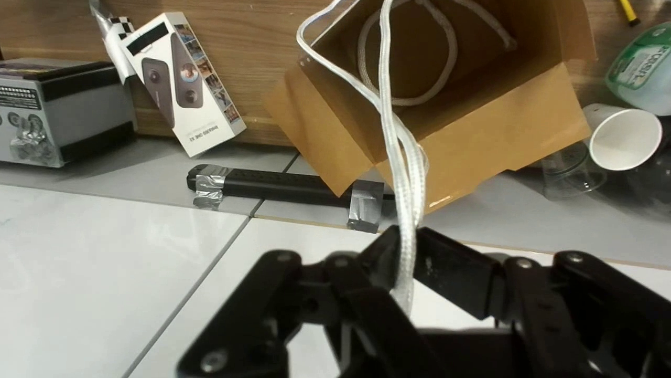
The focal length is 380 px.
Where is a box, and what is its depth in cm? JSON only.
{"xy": [164, 51], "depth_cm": 65.9}
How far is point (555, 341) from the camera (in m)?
0.080
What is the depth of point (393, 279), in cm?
11.7
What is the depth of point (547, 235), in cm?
54.8
